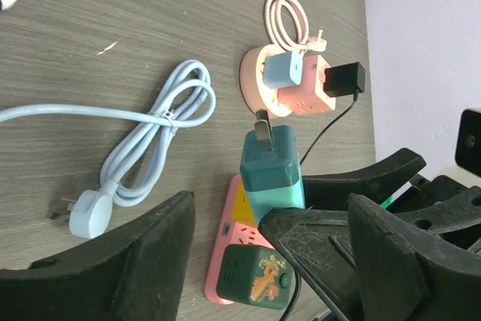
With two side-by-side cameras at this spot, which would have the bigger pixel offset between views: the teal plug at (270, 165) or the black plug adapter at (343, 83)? the teal plug
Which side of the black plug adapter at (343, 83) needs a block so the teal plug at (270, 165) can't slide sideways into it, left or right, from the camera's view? left
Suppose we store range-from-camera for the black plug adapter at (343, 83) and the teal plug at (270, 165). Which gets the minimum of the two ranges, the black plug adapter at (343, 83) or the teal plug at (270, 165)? the teal plug
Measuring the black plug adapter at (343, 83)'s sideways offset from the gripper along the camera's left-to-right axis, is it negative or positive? positive
